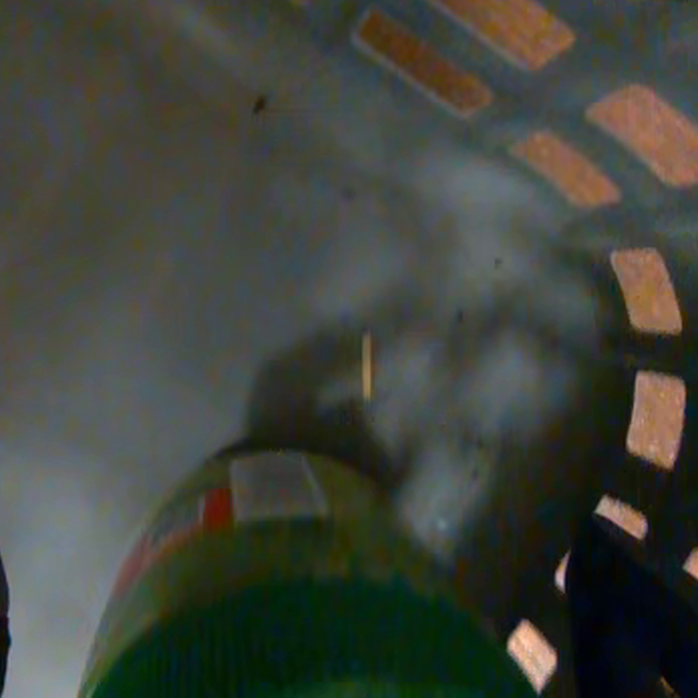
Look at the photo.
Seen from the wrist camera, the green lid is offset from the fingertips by 0.4 cm right.
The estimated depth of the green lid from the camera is 7.2 cm.
